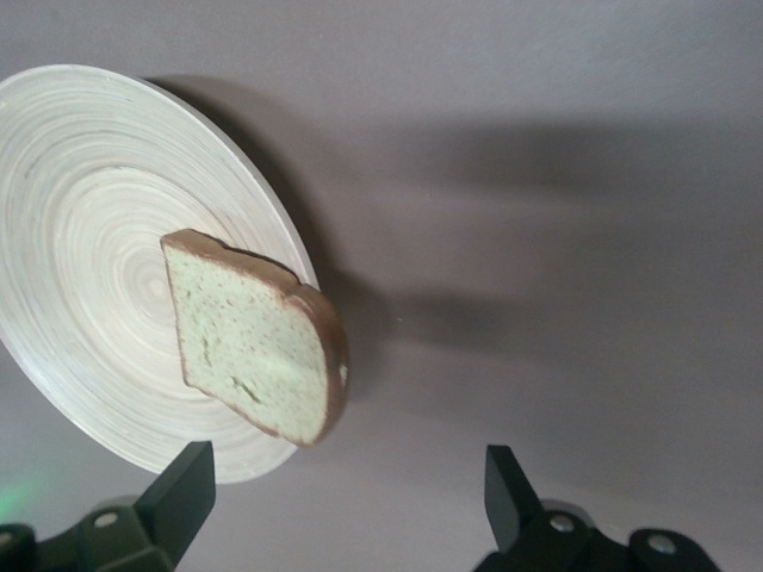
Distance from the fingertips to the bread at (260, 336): 12.6 centimeters.
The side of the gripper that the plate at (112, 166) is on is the left.
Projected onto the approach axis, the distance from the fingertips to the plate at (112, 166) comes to 15.1 centimeters.
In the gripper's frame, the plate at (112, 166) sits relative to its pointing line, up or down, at 12.3 centimeters up.
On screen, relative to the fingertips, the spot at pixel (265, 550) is lower.
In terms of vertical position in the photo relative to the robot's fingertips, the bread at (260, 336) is further up.
